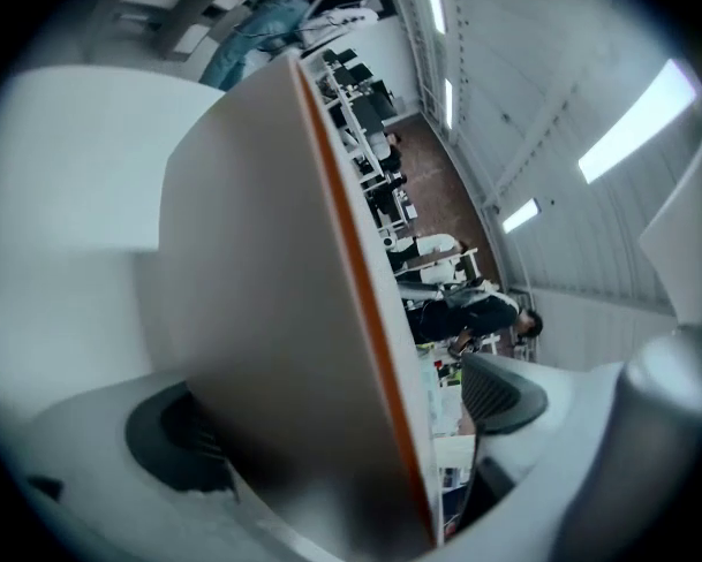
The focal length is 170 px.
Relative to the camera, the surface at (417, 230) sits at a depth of four hundred centimetres.
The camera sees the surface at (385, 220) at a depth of four hundred twenty-three centimetres.
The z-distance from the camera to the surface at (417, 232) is four hundred centimetres.
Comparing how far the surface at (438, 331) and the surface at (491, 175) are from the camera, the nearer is the surface at (438, 331).
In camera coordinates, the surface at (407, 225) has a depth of three hundred eighty-three centimetres.
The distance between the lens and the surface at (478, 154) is two hundred sixty-nine centimetres.
